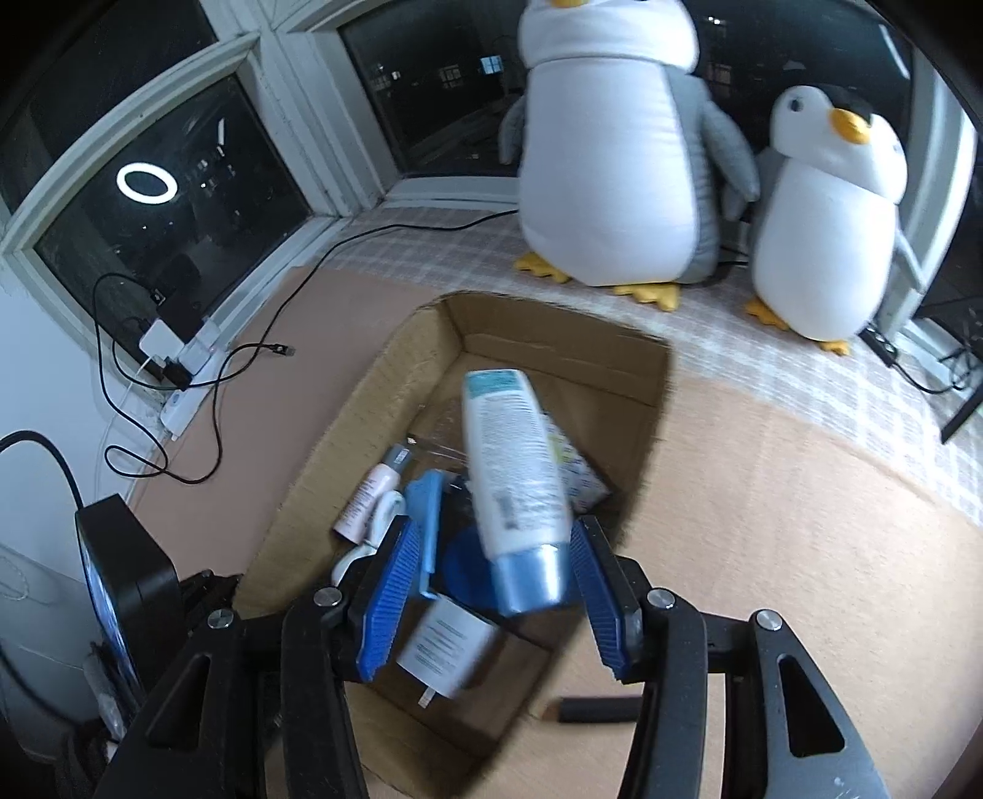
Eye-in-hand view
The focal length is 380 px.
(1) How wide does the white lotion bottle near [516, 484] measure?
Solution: roughly 4.7 cm
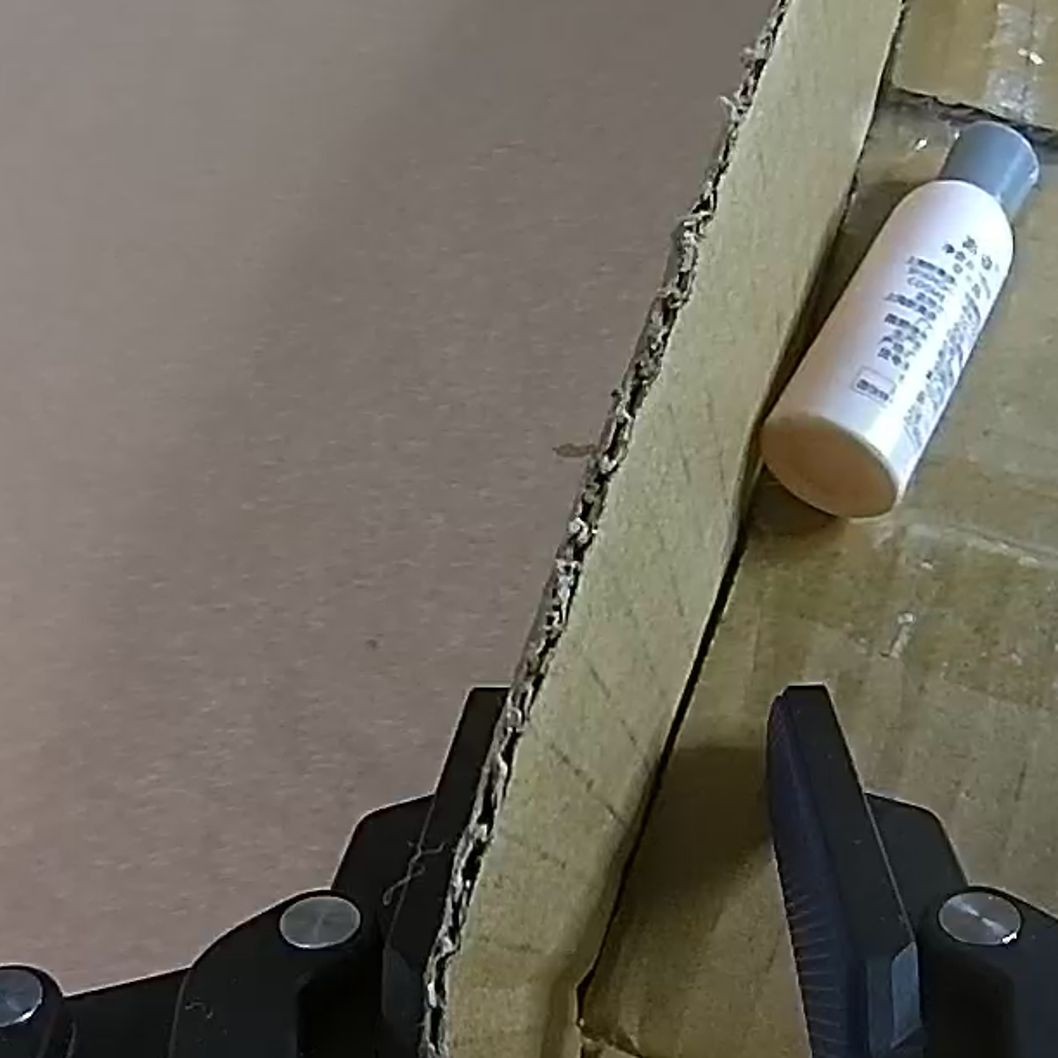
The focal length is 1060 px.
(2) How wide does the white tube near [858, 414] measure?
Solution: roughly 1.9 cm
